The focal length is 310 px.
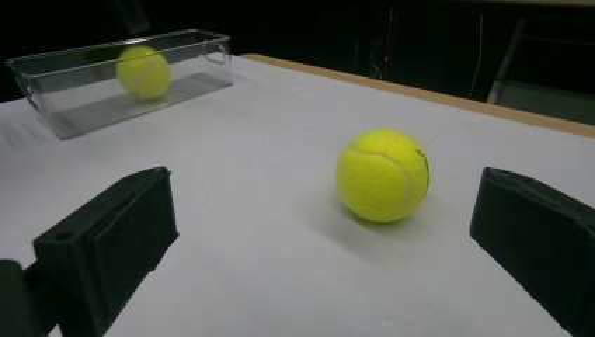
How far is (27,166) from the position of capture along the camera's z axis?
0.293 metres

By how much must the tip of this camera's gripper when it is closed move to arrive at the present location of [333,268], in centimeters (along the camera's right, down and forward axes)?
(1.4, 5.7, 8.1)

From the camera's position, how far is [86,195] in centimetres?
25.5

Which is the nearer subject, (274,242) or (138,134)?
(274,242)

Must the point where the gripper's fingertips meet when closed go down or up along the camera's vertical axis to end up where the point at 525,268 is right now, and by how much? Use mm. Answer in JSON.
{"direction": "down", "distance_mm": 19}

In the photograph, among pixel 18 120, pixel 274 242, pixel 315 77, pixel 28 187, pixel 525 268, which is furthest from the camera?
pixel 315 77

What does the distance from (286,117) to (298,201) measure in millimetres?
164

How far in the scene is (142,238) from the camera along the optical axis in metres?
0.071

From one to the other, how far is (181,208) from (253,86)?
0.288m

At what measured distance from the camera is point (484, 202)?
0.086 metres

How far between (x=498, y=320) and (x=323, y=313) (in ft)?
0.312

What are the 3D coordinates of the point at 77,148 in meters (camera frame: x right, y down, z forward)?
(-0.232, -0.021, 0.321)

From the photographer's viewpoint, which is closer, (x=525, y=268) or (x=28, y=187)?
(x=525, y=268)

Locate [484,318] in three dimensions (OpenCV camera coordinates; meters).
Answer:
(0.103, 0.082, 0.166)

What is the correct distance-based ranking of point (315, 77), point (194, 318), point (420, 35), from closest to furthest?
point (194, 318) < point (315, 77) < point (420, 35)

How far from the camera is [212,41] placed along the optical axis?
0.428 m

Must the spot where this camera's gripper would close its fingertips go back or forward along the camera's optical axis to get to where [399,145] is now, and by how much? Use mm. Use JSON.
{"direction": "forward", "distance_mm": 83}

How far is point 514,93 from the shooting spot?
1344 millimetres

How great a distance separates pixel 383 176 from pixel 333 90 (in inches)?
11.73

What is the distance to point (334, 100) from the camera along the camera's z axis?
16.90 inches

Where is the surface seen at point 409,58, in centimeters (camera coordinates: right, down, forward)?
(62.3, -61.1, 168.8)

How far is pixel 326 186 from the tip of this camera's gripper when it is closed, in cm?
15.4

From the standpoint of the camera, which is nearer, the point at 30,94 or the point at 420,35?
the point at 30,94

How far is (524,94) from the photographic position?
1.322m

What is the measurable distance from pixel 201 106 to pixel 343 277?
31.7cm

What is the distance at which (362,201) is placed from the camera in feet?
0.659

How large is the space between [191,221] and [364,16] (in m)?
1.710
